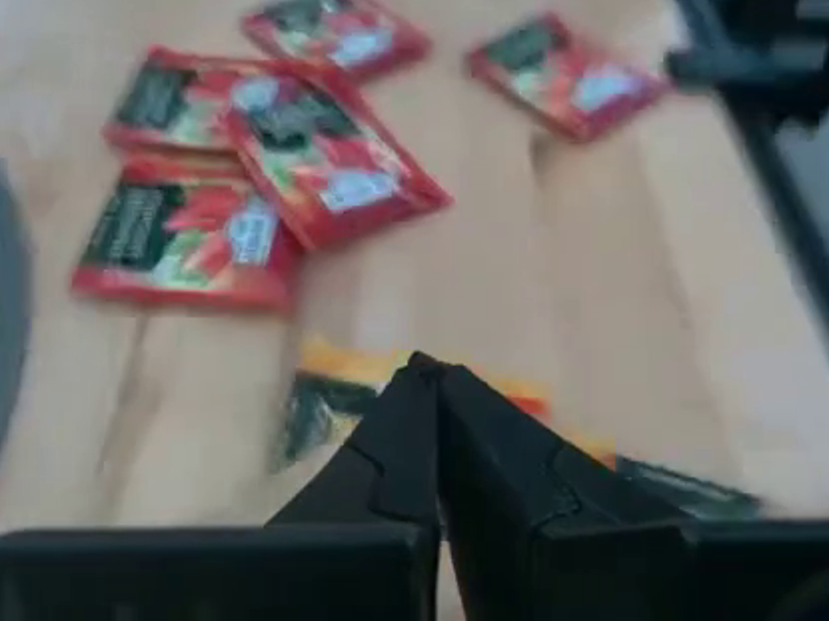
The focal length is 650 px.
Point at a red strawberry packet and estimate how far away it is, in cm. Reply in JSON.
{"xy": [584, 90], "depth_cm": 28.6}
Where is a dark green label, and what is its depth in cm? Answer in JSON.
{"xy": [130, 240], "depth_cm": 23.0}
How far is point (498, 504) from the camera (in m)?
0.069
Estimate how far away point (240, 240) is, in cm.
22.9
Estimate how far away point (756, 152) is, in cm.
27.2
